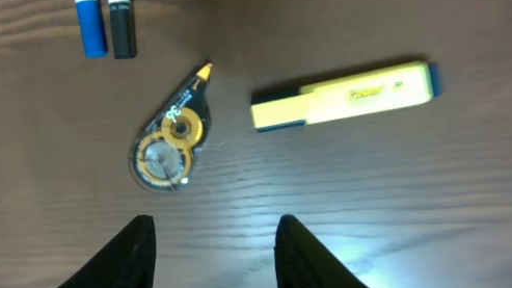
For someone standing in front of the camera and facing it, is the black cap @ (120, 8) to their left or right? Right
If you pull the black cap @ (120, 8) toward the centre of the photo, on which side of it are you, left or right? Right
